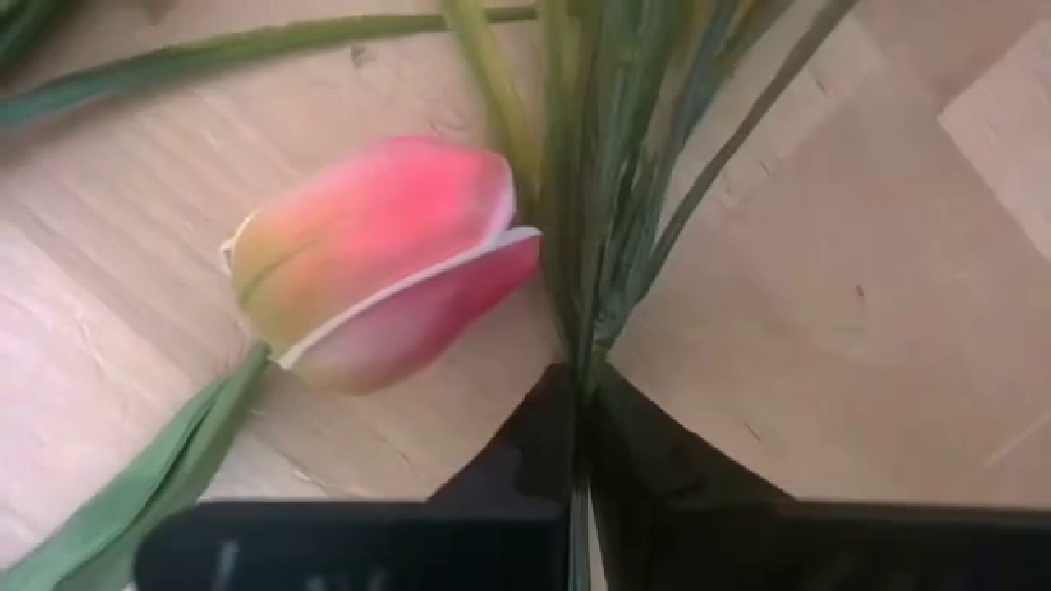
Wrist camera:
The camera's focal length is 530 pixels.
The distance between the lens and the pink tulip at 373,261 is 2.6 in.
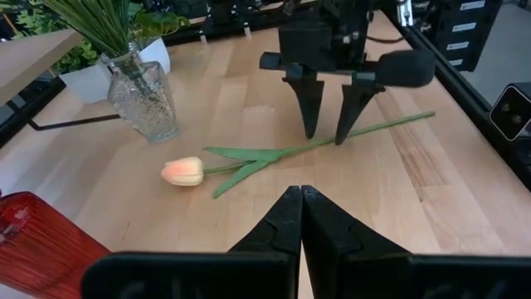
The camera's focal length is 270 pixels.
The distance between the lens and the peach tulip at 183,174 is 11.9 in.
